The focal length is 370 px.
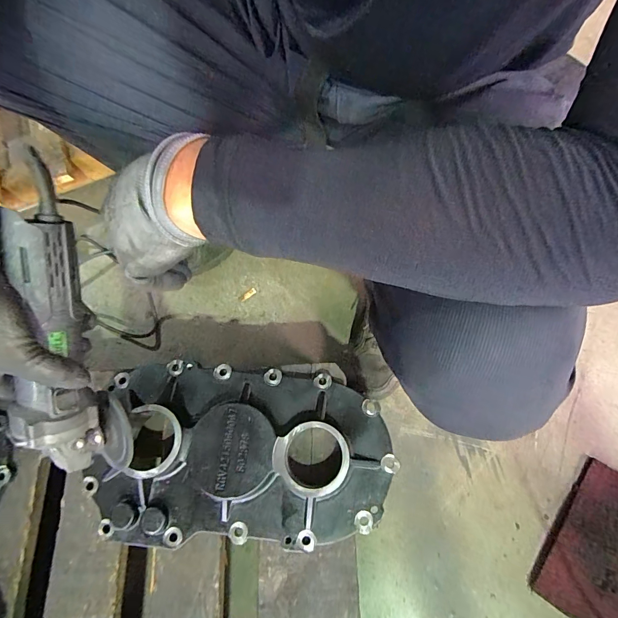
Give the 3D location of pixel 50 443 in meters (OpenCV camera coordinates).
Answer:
(-0.252, 0.132, 0.378)

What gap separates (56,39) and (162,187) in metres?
0.274

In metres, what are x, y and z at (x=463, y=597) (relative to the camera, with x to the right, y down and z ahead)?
(0.233, 0.432, 0.534)

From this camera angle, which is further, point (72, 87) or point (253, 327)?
point (253, 327)

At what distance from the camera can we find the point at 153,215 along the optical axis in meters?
0.241

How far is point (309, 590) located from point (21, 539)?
373mm

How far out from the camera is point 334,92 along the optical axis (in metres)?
0.371

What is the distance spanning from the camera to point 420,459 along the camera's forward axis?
0.605 metres

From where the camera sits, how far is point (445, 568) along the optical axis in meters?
0.548

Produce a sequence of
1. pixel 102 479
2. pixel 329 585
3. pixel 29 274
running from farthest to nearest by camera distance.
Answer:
1. pixel 102 479
2. pixel 329 585
3. pixel 29 274

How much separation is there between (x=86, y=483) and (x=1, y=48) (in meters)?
0.482

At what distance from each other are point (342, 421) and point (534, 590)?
1.304 feet

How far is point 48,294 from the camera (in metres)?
0.354

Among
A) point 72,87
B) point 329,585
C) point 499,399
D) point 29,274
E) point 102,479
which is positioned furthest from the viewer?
point 102,479

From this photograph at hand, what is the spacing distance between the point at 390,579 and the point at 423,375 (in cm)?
49.7

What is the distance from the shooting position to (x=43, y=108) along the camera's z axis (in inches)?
15.80

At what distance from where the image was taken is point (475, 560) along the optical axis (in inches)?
21.60

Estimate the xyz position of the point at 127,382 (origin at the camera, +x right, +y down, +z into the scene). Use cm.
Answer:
(-25.1, 10.4, 53.5)

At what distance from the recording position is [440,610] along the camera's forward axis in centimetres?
53.2

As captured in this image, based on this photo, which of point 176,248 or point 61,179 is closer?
point 176,248

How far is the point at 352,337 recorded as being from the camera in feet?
2.199

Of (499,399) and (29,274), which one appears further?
(29,274)

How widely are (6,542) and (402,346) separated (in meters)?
0.582
